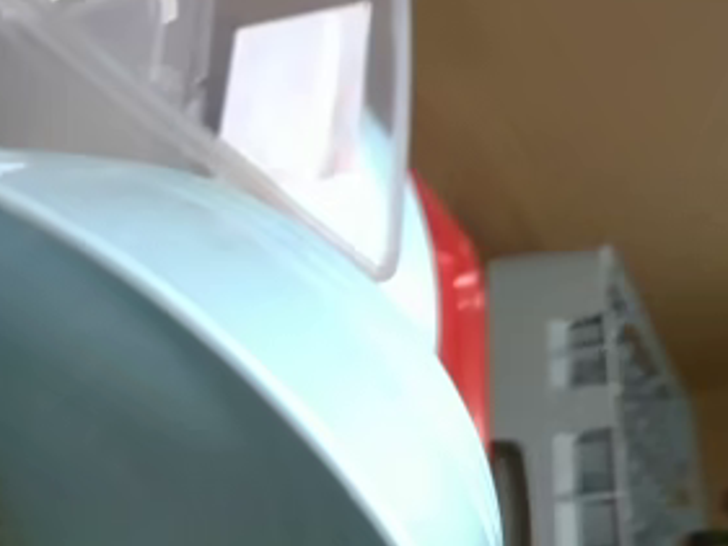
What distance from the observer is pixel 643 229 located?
33.09 inches

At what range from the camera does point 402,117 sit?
1.039 ft

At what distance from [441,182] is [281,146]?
334mm

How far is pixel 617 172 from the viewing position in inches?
29.97

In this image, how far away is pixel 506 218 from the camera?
30.84 inches

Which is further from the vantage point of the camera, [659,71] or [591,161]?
[591,161]

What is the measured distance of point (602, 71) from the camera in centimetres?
64.9

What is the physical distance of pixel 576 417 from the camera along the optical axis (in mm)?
614

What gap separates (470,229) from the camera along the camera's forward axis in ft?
2.250

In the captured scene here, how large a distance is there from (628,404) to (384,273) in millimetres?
451

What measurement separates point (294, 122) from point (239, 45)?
5.7 cm

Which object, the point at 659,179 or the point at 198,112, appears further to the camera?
the point at 659,179

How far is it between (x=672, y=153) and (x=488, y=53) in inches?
8.34

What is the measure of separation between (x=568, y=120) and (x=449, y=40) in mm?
137

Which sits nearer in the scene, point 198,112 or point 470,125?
point 198,112

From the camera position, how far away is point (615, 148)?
731 mm

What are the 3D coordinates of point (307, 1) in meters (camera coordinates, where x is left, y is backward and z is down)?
(0.021, -0.355, -0.111)

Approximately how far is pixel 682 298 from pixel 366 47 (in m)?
0.743

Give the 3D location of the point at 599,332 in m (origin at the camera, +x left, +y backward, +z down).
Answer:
(-0.184, -0.637, 0.046)

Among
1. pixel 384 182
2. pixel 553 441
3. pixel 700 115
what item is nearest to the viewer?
pixel 384 182

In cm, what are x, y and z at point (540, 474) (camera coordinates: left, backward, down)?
(-13.1, -60.8, 15.0)

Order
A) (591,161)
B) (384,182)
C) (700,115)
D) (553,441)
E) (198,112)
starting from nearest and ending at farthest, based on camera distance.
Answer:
(384,182) → (198,112) → (553,441) → (700,115) → (591,161)

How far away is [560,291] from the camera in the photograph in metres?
0.665
